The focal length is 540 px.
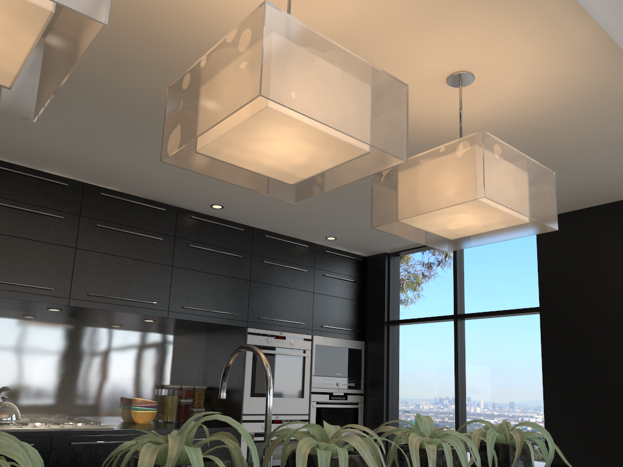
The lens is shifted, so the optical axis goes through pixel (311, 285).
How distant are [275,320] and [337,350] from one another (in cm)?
80

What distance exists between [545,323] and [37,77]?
368 cm

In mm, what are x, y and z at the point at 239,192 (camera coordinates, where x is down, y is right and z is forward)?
(-669, -521, 3883)

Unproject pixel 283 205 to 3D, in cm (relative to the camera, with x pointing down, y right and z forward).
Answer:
(-61, -21, 412)

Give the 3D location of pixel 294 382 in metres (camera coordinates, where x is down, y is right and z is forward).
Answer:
(0.87, -0.15, 4.76)

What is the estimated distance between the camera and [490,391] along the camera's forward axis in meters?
4.40

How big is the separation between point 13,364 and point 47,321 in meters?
0.39

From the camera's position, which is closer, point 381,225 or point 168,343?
point 381,225

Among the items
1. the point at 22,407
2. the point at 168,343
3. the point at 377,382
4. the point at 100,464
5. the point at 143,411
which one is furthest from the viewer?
the point at 377,382

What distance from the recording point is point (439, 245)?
258 centimetres

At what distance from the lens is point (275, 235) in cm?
482

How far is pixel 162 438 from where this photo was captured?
40.9 inches

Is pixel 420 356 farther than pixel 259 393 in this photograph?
Yes

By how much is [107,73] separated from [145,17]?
49cm

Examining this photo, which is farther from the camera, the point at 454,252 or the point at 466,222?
the point at 454,252

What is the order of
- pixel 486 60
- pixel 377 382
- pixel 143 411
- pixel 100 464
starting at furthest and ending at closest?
1. pixel 377 382
2. pixel 143 411
3. pixel 100 464
4. pixel 486 60

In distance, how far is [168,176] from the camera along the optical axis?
3.63 metres

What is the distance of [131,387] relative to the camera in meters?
4.51

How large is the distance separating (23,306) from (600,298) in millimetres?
4036

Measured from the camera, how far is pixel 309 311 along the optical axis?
4974 millimetres

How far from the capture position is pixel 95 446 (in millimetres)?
3609

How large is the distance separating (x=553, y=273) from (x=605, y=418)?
108cm

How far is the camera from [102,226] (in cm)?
380
